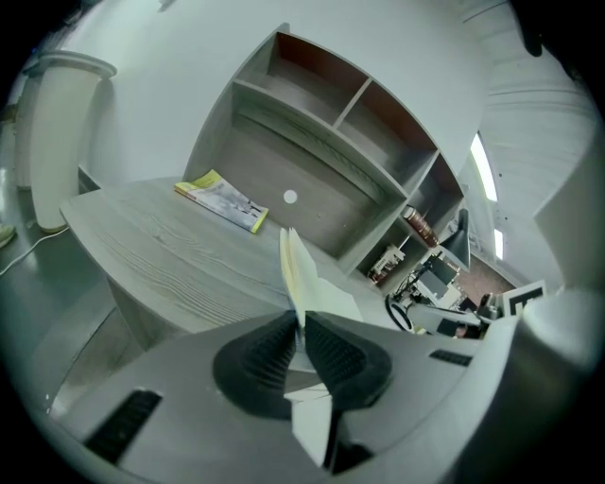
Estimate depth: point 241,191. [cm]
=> Point 241,191 sits about 48.4 centimetres away.
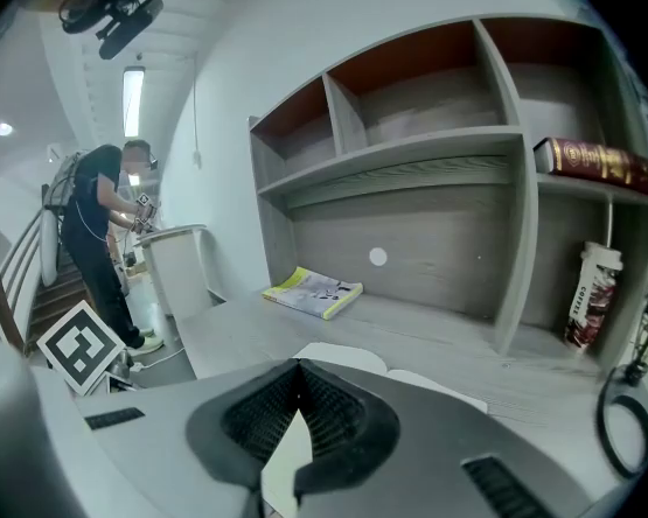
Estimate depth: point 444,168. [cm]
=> Point 444,168 sits about 30.5 centimetres away.
